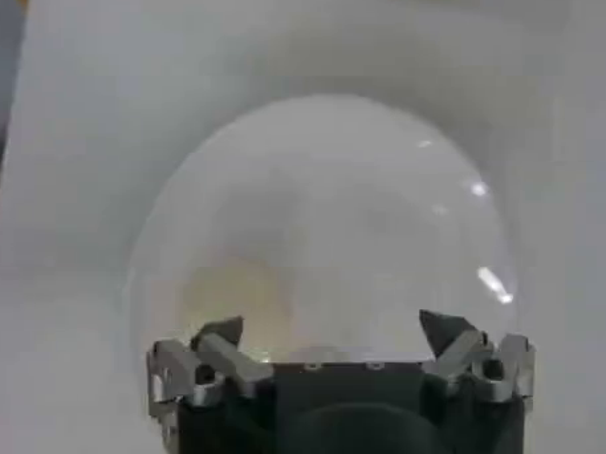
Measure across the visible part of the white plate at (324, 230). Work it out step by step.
Real span ≈ 28.2 cm
Opposite edges: (145, 227), (499, 227)
Span in the image = 499 − 145 = 354 px
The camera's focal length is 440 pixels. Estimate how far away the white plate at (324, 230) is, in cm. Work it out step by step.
Depth = focal length × real span / span in the image = 440 × 28.2 / 354 = 35.1 cm
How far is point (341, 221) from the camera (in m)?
0.347
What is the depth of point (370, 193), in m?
0.353
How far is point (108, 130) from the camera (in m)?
0.299
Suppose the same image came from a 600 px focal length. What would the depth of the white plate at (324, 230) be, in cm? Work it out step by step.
Depth = focal length × real span / span in the image = 600 × 28.2 / 354 = 47.8 cm
